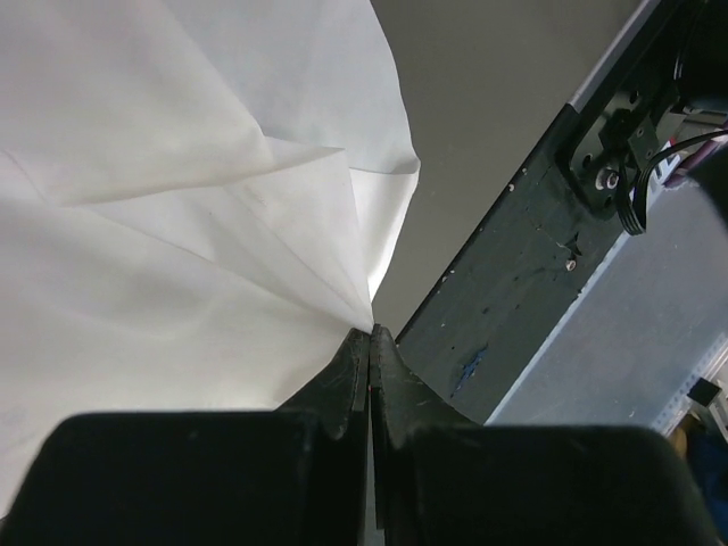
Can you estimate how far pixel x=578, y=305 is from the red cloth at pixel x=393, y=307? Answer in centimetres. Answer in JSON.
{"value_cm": null}
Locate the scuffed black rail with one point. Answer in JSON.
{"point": [512, 286]}
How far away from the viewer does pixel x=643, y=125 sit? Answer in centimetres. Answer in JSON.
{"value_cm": 22.7}
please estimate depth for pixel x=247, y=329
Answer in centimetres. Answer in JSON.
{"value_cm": 16.7}
